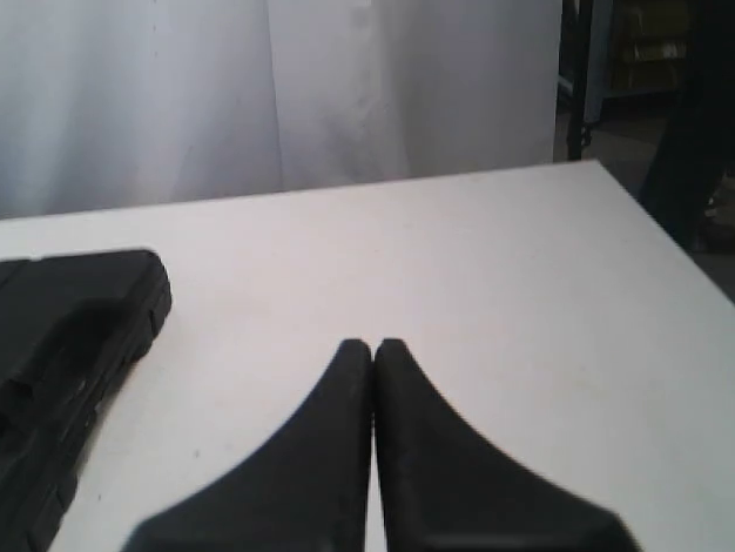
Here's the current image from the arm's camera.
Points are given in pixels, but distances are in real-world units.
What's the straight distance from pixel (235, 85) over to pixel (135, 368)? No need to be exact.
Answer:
47 centimetres.
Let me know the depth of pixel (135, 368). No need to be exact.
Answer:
45 centimetres.
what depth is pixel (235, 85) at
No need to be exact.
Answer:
78 centimetres.
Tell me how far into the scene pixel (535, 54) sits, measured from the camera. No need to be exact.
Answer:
84 centimetres.
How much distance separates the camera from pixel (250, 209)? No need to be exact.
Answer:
66 centimetres.
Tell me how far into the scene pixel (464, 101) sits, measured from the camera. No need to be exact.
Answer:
84 centimetres.
